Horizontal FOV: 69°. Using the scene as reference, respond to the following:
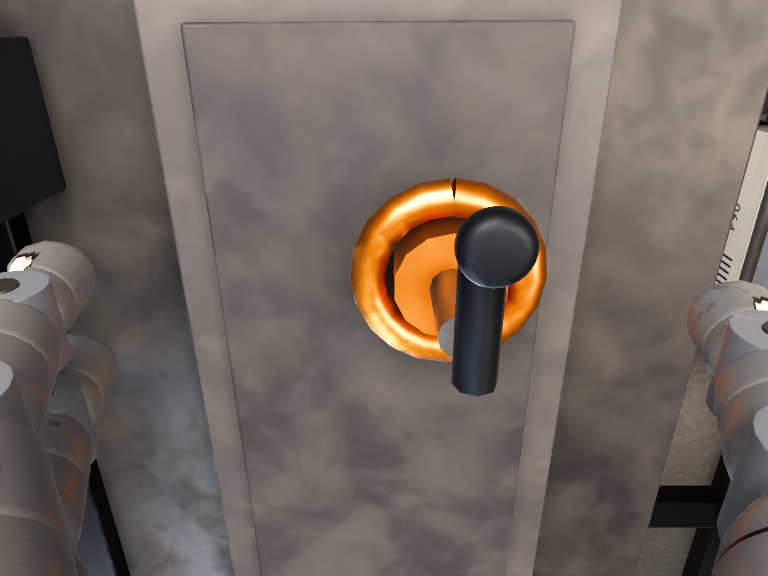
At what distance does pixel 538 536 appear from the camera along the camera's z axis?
0.358 metres

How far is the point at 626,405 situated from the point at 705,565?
1299mm

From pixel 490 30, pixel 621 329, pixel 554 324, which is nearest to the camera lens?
pixel 490 30

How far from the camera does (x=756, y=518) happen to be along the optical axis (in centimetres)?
6.7

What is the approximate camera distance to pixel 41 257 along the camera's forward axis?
11.1 centimetres

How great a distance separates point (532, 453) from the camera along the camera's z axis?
0.327m

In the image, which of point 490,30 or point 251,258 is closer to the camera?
point 490,30

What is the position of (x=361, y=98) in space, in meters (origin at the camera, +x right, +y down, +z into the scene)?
(-0.010, -0.080, 0.236)

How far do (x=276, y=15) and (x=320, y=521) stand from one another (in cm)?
27.9

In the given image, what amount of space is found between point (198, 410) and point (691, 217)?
29.4 cm

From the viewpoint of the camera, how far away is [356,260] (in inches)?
9.23

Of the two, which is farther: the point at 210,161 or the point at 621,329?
the point at 621,329

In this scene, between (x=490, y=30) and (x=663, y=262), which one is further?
(x=663, y=262)

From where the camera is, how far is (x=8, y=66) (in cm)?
23.4

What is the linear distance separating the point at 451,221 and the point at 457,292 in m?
0.083

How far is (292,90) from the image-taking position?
23.5 cm

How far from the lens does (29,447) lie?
0.066 metres

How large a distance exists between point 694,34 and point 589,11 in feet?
0.188

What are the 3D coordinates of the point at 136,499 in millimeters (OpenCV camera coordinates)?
(-163, 139, 368)

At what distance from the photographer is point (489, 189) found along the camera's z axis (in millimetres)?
223

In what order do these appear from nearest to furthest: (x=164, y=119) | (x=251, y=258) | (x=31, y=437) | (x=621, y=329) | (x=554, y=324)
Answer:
(x=31, y=437) → (x=164, y=119) → (x=251, y=258) → (x=554, y=324) → (x=621, y=329)

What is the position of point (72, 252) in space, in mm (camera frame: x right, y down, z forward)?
(-66, -8, 118)

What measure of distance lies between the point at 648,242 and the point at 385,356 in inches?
5.85
